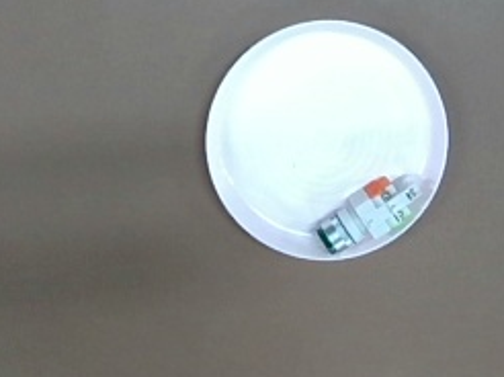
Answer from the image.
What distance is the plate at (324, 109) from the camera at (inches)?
about 24.2 in
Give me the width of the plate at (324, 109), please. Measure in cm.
about 18.5 cm
